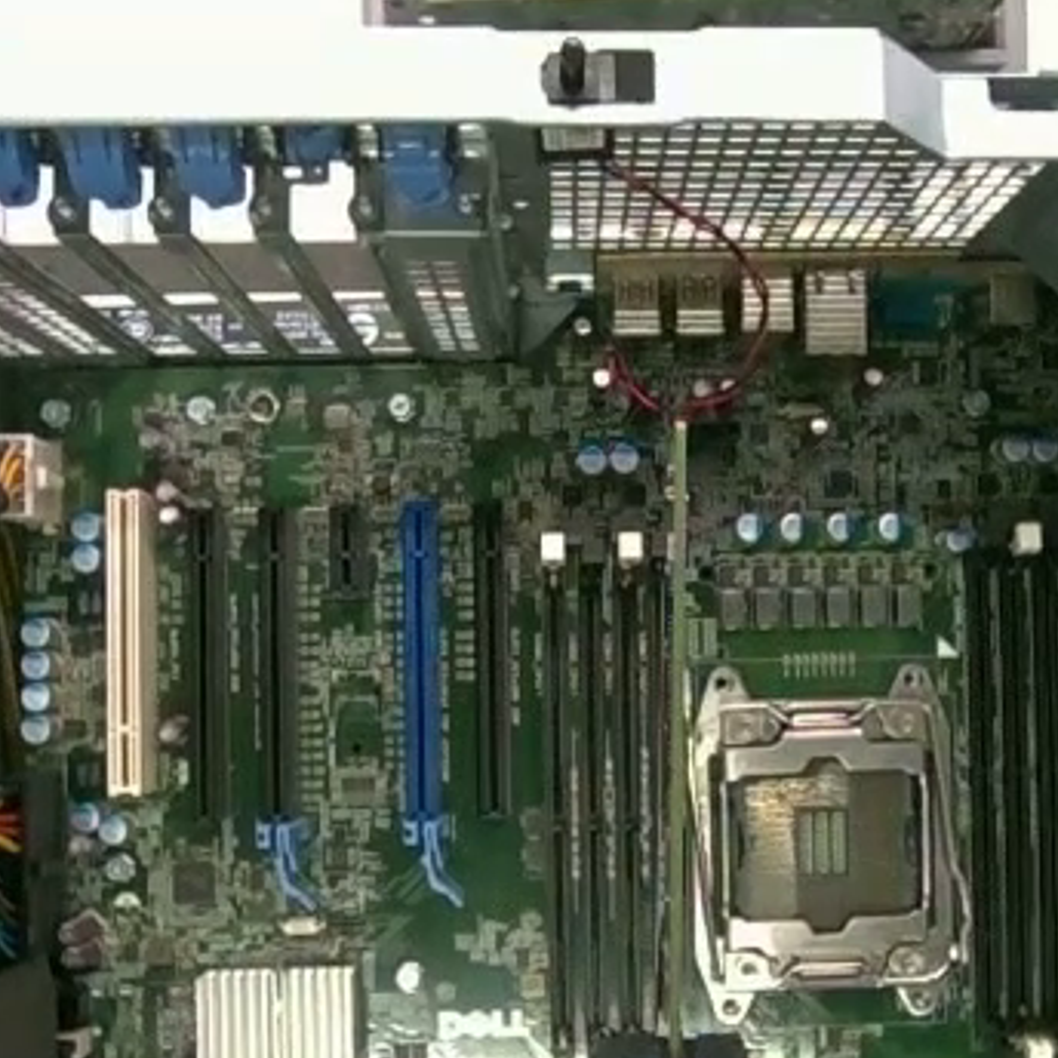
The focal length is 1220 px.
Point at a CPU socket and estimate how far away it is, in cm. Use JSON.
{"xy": [831, 884], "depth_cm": 35.2}
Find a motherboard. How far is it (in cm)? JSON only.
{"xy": [358, 684], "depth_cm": 35.1}
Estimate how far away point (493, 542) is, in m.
0.345
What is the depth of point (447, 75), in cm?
20.7
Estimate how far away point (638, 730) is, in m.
0.353
